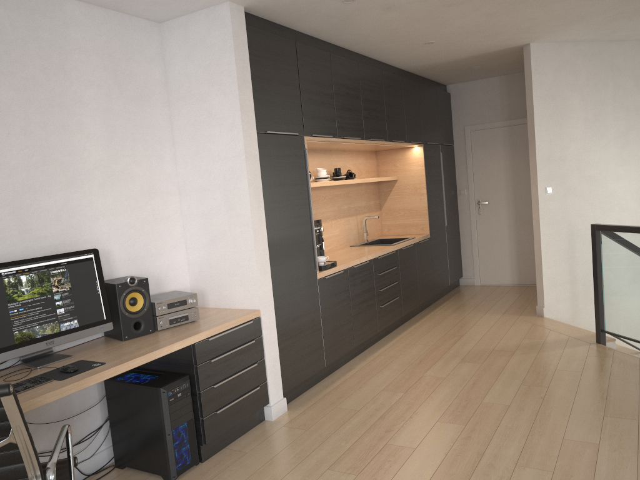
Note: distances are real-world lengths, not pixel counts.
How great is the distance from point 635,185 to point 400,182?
8.12ft

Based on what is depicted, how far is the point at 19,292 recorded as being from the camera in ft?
8.88

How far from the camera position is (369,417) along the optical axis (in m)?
3.58

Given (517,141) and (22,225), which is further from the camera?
(517,141)

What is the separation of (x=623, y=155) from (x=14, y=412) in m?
5.86

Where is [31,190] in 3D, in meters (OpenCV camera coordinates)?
(-1.52, -0.26, 2.92)

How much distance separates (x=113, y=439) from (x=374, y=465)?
1.49m

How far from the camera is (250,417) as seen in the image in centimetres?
356

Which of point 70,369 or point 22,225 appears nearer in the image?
point 70,369

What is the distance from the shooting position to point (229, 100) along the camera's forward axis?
353cm

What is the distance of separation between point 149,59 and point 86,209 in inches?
44.5

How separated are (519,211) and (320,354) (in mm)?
4039

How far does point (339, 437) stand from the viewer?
3344mm

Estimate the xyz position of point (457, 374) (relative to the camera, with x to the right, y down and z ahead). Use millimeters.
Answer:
(1046, 1022, 4206)

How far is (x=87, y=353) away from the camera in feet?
9.57

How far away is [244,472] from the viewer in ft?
9.91

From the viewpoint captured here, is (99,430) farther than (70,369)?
Yes

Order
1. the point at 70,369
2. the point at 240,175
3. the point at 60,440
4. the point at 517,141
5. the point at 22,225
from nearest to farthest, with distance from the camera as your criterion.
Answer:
the point at 60,440, the point at 70,369, the point at 22,225, the point at 240,175, the point at 517,141

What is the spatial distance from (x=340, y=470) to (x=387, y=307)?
101 inches

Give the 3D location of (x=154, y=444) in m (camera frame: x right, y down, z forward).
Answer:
(-0.90, 1.11, 3.01)

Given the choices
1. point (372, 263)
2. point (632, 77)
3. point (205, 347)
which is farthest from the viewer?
point (632, 77)

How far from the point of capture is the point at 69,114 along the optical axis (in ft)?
10.2

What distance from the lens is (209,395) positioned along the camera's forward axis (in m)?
3.17
